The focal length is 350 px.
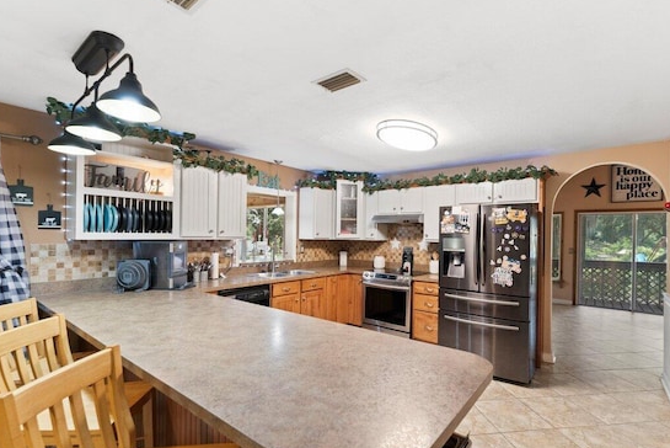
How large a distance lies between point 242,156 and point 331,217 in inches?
57.0

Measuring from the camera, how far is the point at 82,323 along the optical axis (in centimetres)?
204

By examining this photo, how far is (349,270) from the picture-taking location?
16.3 ft

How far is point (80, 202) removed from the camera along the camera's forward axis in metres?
2.81

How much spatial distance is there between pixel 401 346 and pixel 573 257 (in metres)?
6.97

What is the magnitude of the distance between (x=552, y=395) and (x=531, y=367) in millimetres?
322

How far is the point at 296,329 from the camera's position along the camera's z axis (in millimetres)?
1835

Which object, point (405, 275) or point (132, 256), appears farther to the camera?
point (405, 275)

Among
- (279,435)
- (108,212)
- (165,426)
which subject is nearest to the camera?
(279,435)

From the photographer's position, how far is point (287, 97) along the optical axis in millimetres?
2543

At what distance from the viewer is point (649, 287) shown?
611cm

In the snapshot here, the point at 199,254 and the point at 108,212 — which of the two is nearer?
the point at 108,212

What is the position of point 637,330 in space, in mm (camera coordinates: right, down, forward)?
(4618, 1622, 4999)

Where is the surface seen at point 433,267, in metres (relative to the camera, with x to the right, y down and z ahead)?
(1.32, 0.58, 4.57)

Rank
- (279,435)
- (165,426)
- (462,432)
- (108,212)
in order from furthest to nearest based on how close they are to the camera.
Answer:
(108,212), (462,432), (165,426), (279,435)

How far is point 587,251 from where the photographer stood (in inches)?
267

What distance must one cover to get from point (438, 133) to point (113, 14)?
246 cm

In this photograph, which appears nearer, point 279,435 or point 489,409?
point 279,435

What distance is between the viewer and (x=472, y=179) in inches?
159

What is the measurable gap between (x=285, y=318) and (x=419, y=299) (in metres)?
2.39

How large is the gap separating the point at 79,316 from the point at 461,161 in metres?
3.97

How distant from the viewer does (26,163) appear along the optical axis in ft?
9.36

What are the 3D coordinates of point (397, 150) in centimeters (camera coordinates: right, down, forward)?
(70, -80, 385)
